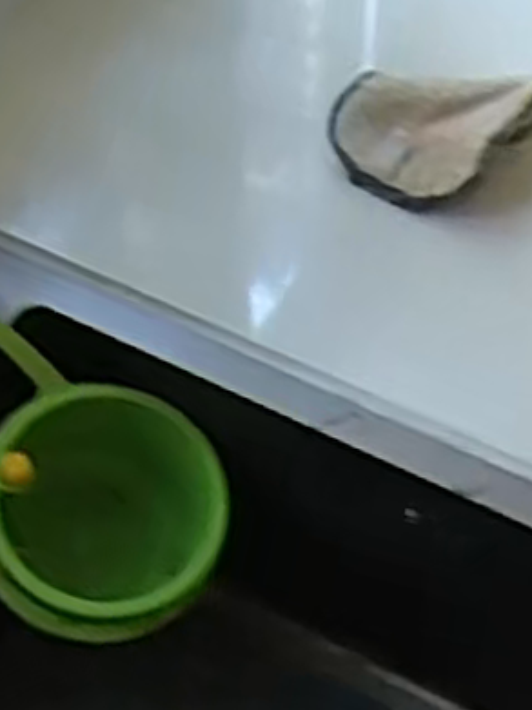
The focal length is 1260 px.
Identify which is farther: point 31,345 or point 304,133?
point 304,133

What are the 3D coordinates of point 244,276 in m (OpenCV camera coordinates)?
(-0.014, -0.053, 0.840)

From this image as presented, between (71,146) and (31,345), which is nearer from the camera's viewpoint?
(31,345)

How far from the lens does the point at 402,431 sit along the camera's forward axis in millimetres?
517

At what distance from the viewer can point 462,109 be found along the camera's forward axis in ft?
1.88

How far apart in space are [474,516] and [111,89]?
384 millimetres

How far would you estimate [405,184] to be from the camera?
579 mm

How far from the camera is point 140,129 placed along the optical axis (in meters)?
0.78

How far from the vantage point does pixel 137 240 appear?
0.82 m

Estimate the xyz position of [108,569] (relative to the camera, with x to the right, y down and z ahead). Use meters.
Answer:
(-0.075, 0.101, 0.606)

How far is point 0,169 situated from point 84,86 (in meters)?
0.08

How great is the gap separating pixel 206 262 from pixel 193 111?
0.11 meters

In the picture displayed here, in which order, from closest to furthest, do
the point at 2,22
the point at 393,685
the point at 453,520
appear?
the point at 453,520
the point at 393,685
the point at 2,22

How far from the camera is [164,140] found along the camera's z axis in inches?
30.74

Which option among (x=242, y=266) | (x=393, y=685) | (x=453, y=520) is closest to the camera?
(x=453, y=520)

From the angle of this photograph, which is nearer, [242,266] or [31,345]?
[31,345]

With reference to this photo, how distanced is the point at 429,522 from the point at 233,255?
34.8 cm

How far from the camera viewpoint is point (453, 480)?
1.648 feet

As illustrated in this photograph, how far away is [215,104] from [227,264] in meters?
0.12

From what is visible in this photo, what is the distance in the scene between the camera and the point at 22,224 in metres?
0.81

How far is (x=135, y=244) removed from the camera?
0.82 m

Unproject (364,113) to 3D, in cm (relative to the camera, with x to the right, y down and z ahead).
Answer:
(4.6, -11.3, 58.2)
